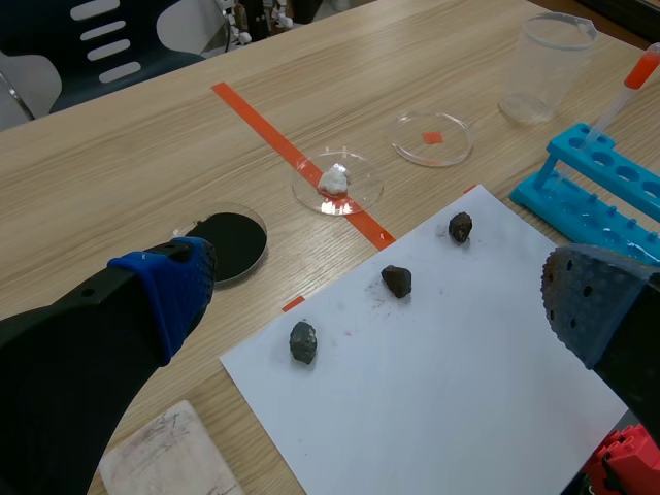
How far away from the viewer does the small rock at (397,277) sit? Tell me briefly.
The estimated depth of the small rock at (397,277) from the camera is 33cm.

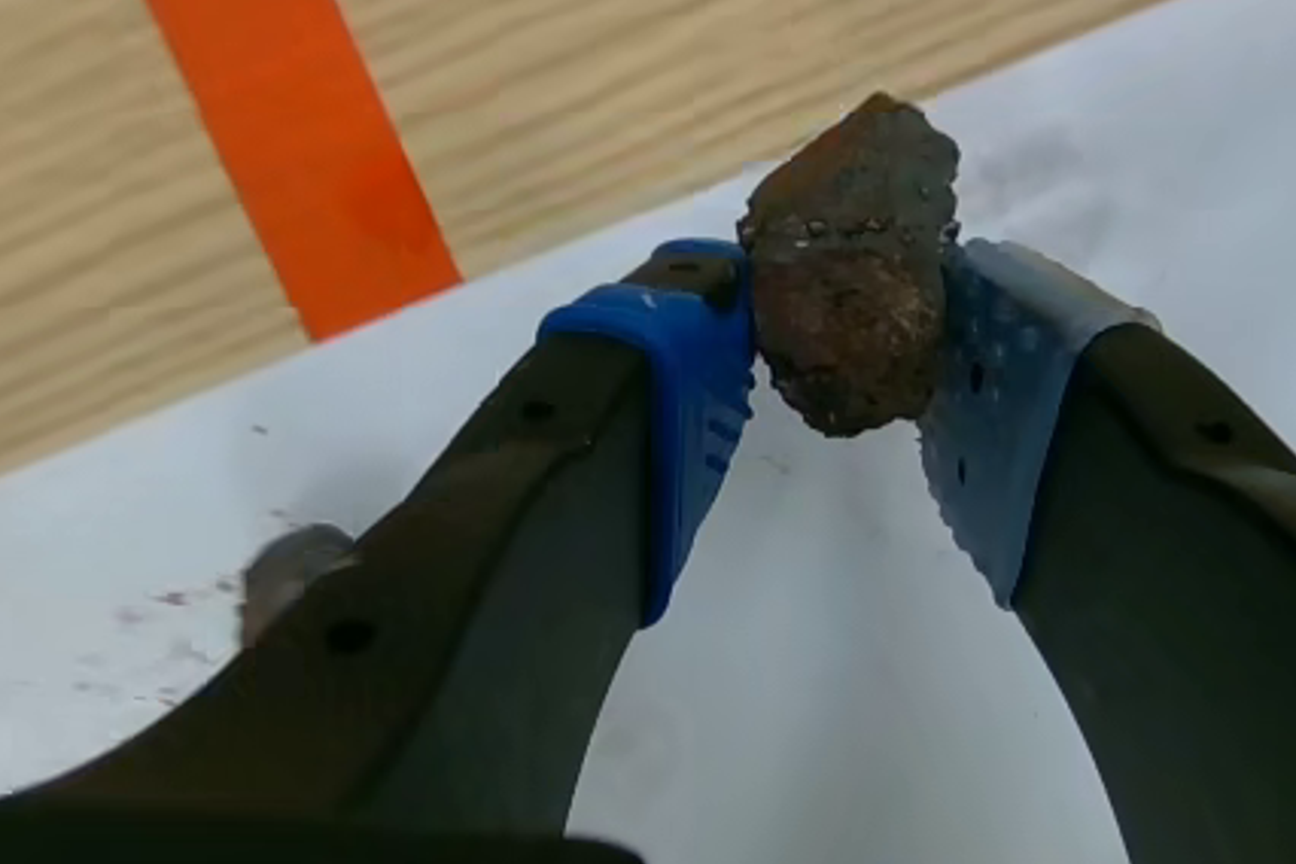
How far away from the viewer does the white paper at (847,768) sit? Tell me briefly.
The estimated depth of the white paper at (847,768) from the camera is 16cm.

